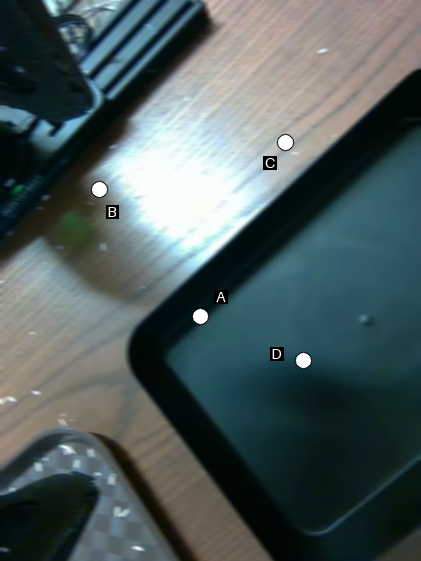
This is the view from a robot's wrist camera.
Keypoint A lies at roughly 10.9 inches from the camera.
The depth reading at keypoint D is 10.0 inches.
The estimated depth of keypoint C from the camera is 11.0 inches.
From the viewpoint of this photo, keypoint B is 12.3 inches away.
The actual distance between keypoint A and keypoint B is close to 5.3 inches.
